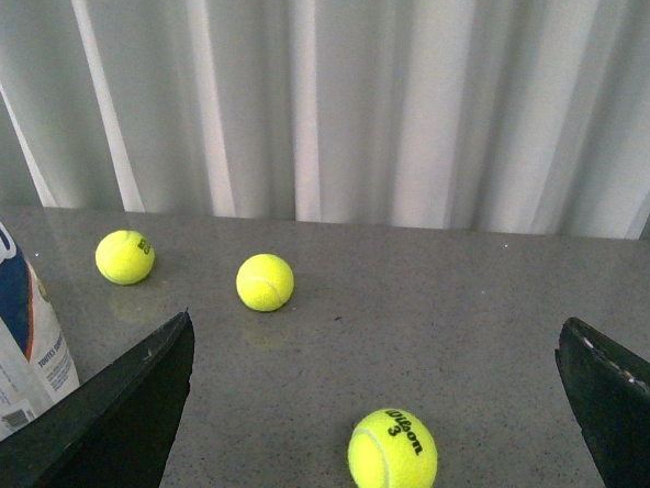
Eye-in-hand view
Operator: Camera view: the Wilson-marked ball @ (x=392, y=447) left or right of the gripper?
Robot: From what I can see, right.
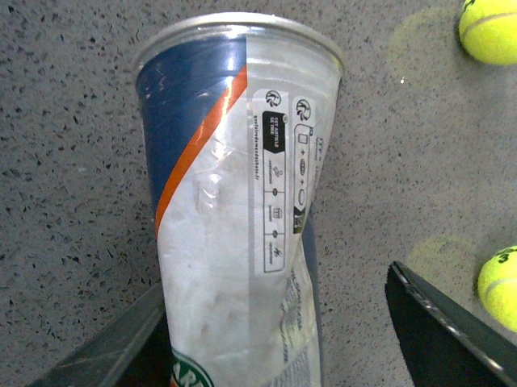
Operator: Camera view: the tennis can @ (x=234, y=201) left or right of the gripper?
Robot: From what I can see, left.
